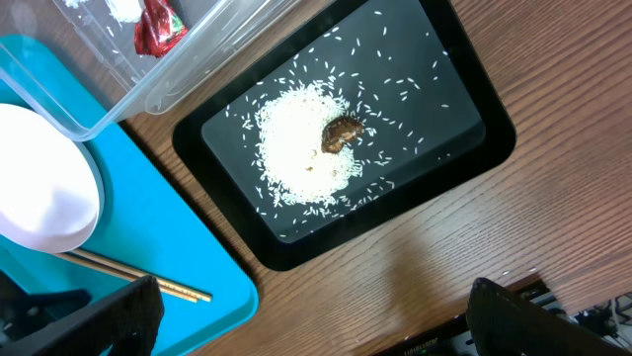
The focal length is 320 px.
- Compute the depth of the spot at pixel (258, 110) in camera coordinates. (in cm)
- Around 32.5 cm
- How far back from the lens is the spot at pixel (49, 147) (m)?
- Around 0.370 m
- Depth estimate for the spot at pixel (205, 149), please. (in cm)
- Around 34.6 cm
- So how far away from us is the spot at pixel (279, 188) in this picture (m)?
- Around 0.350 m
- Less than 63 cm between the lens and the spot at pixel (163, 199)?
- Yes
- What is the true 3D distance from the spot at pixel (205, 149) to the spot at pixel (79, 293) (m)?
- Around 0.206 m
